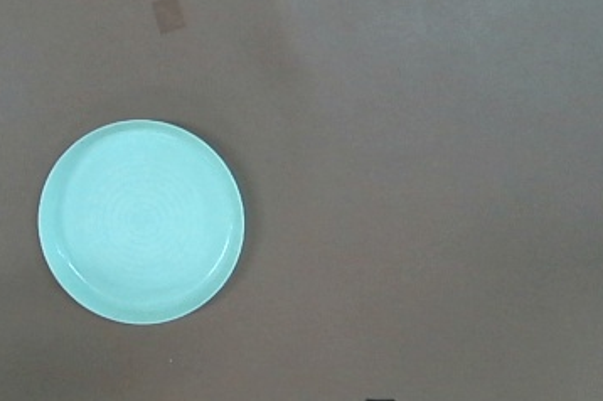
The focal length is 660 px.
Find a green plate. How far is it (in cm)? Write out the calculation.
Location: (140, 208)
Edge pixels: (69, 149), (213, 294)
Size in the image = sqrt((213 - 69)^2 + (294 - 149)^2) = 204 px
Actual size: about 18.6 cm
Distance from the camera = focal length * actual size / size in the image = 660 * 18.6 / 204 = 60.2 cm
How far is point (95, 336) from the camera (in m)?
0.613
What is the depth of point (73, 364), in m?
0.615
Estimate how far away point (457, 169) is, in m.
0.592
